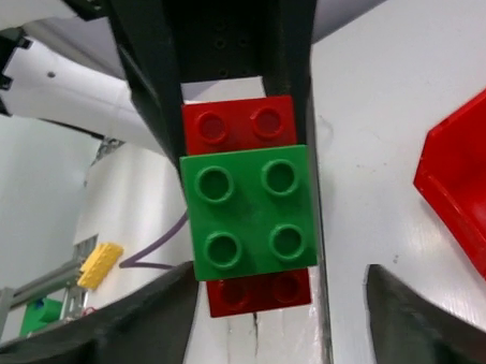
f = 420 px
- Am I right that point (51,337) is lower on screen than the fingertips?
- Yes.
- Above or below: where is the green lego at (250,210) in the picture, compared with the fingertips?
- Above.
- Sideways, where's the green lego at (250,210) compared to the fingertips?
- Left: 0.006 m.
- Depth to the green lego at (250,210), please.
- 0.108 m.
